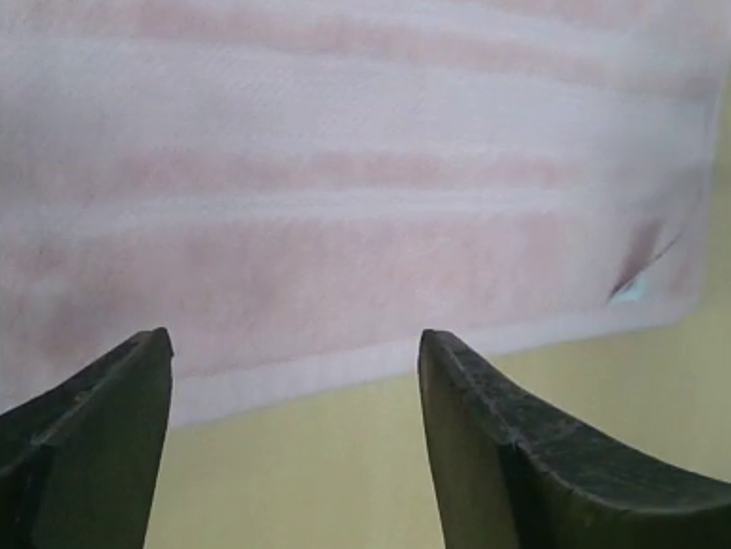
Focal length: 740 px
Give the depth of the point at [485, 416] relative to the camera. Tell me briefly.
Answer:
From where the picture was taken, the point at [485, 416] is about 100 millimeters away.
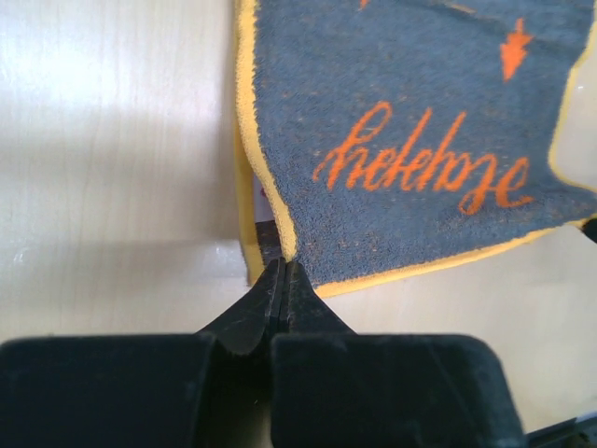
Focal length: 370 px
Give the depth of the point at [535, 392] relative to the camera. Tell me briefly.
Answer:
From where the picture was taken, the point at [535, 392] is about 386 millimeters away.
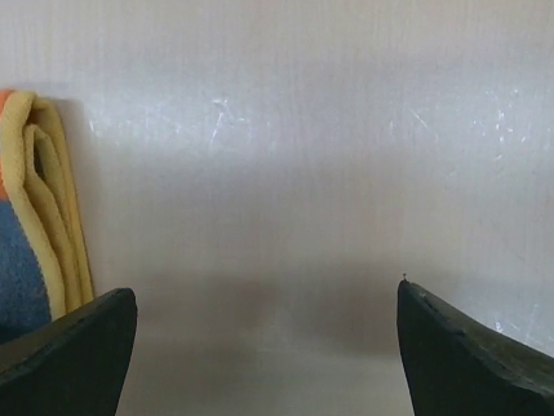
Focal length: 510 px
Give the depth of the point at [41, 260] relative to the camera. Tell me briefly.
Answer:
From where the picture was taken, the point at [41, 260] is about 189 millimeters away.
